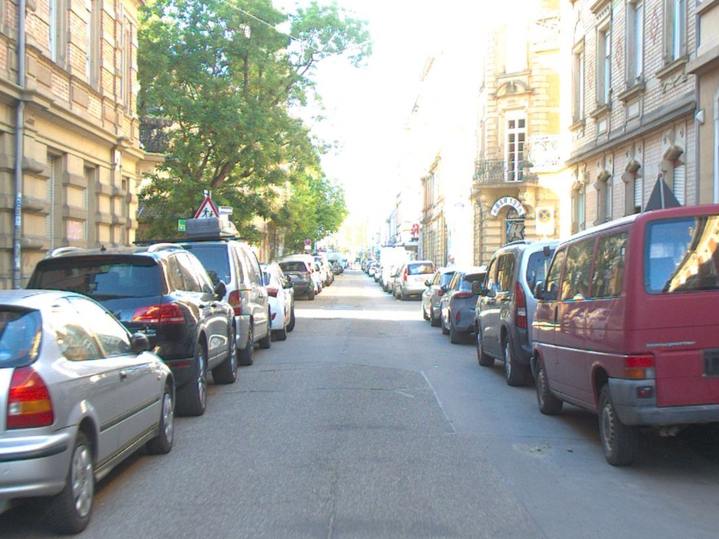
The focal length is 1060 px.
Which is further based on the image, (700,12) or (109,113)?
(109,113)

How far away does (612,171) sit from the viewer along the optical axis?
24186mm

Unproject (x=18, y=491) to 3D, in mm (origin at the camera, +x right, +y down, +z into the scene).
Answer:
(-1785, 1108, 5587)

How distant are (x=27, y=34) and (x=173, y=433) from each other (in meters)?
12.3

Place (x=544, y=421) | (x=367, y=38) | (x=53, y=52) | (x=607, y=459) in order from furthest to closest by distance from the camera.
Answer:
(x=367, y=38) > (x=53, y=52) > (x=544, y=421) > (x=607, y=459)

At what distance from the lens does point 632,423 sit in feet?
26.4

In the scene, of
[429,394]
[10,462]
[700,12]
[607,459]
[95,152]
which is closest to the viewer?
[10,462]

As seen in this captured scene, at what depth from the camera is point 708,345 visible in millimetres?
7754

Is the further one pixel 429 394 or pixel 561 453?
pixel 429 394

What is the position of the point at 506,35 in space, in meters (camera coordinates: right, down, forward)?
(6.29, -9.50, 44.80)

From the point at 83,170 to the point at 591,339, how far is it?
16.6 metres

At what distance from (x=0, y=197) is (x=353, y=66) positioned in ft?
79.2

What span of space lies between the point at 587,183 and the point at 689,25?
851 cm

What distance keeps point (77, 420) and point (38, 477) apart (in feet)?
1.31

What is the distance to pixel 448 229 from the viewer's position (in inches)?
2680

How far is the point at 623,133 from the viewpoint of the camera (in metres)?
22.4

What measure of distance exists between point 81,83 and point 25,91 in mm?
4041

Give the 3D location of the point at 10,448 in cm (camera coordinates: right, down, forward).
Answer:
(-184, 90, 562)

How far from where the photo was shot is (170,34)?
3759 cm

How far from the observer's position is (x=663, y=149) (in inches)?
797

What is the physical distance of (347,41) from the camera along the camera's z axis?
139ft

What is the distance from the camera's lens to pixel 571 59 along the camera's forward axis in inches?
1127

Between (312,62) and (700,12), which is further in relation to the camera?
(312,62)
